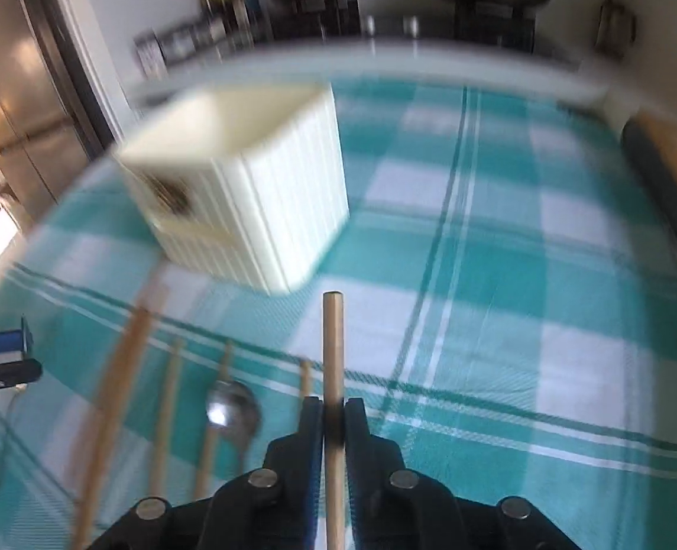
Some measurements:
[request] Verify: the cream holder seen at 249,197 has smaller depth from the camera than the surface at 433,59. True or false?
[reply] True
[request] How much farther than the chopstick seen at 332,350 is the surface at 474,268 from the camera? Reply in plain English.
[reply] The additional distance from the camera to the surface at 474,268, beyond the chopstick seen at 332,350, is 15.8 centimeters.
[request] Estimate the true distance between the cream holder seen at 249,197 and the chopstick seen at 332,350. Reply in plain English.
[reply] The vector from the cream holder seen at 249,197 to the chopstick seen at 332,350 has a length of 12.8 centimeters.
